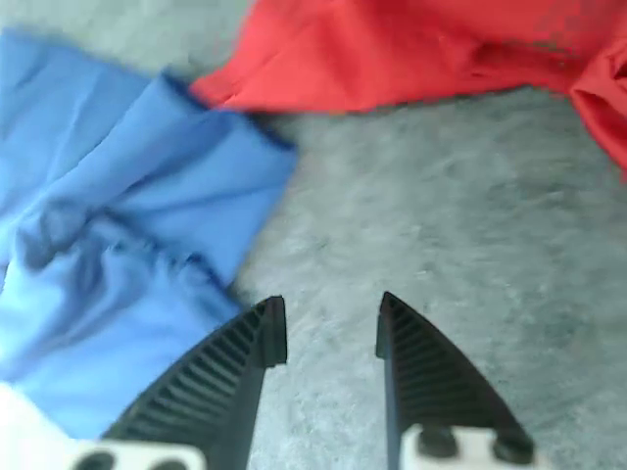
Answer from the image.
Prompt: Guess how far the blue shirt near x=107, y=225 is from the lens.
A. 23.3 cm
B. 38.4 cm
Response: A

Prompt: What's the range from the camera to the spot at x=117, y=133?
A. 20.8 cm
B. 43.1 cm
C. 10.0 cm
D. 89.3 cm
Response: A

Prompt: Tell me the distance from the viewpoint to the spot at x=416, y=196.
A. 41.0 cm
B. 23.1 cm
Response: B

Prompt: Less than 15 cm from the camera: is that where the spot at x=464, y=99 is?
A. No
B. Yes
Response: A

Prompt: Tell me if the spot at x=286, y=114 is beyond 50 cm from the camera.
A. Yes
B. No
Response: B

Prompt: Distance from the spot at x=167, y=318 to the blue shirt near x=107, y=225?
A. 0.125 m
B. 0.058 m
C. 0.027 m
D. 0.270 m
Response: B

